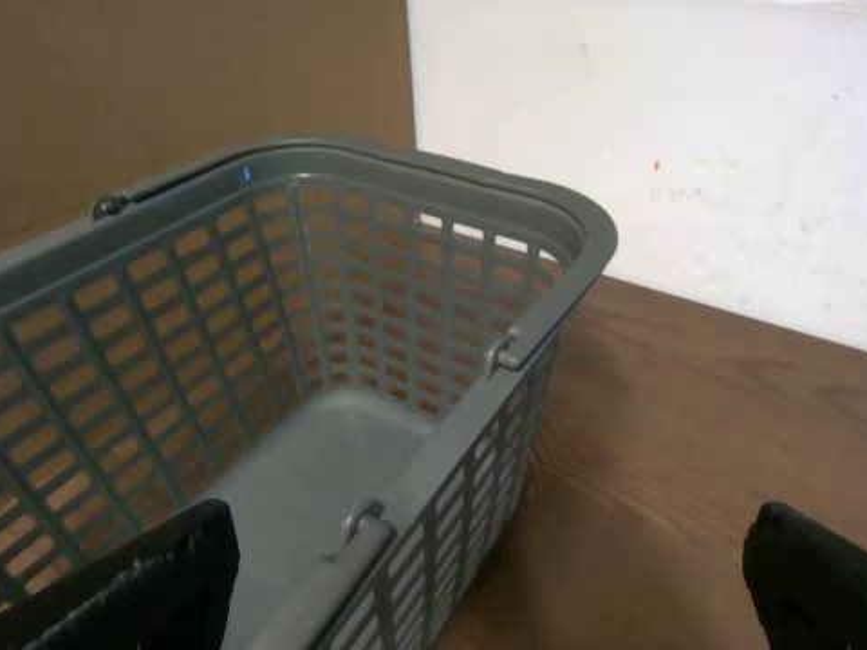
**In this image, is the basket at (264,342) less than 100cm from the tips of the fingers?**
yes

